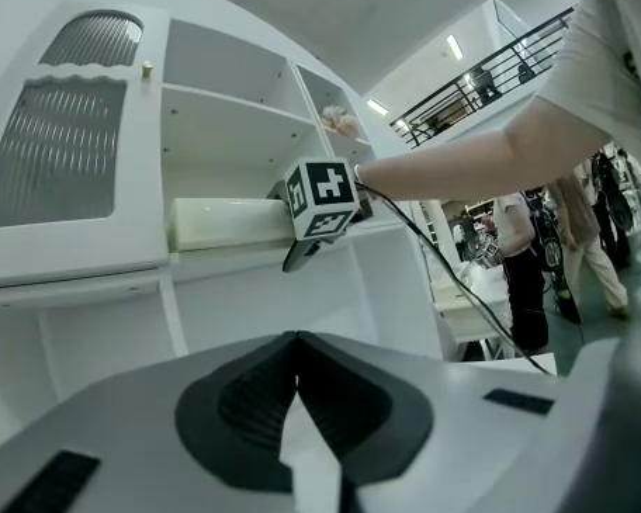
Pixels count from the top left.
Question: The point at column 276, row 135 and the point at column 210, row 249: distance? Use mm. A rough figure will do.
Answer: 382 mm.

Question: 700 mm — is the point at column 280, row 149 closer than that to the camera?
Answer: Yep.

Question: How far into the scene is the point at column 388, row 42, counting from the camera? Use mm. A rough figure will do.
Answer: 3107 mm.

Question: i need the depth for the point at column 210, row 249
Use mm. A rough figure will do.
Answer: 255 mm.

